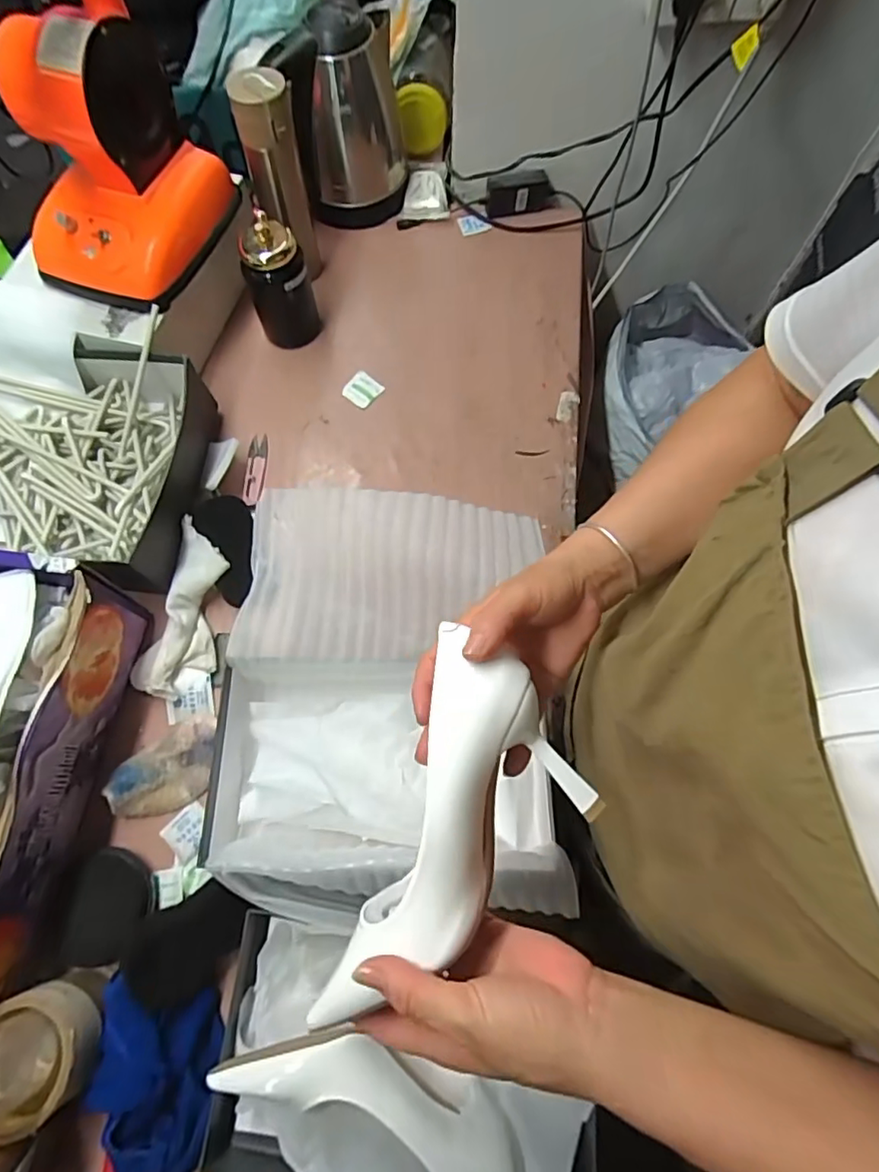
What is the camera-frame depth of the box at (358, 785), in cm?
51.8
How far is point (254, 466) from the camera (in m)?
0.706
